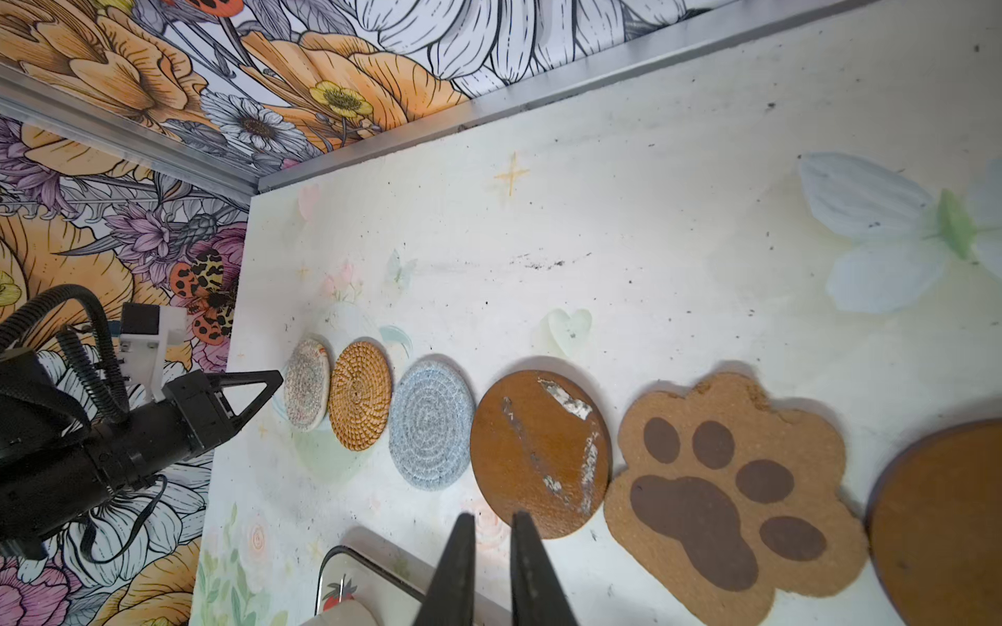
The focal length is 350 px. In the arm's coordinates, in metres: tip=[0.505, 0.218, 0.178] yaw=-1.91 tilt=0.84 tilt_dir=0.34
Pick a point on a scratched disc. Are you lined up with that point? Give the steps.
Scratched disc: pixel (540, 453)
Going straight down, the gripper lands at: (627, 449)
Offset right in the image ≈ -0.058 m
Offset up in the image ≈ -0.007 m
Image right, in the arm's axes = (cos(yaw), sin(yaw)) = (cos(-1.91), sin(-1.91)) = (-0.333, -0.943)
Image up, in the arm's axes = (-sin(yaw), cos(yaw)) = (0.943, -0.333)
Move = offset right × image right + offset up × image up = -0.058 × (-0.333, -0.943) + (-0.007) × (0.943, -0.333) = (0.013, 0.057) m
Target = tip + move = (0.505, 0.218) + (0.013, 0.057) = (0.518, 0.275) m
Length of the move = √(0.013² + 0.057²) = 0.058 m
Lined up (within 0.02 m)? 0.058 ≥ 0.02, so no
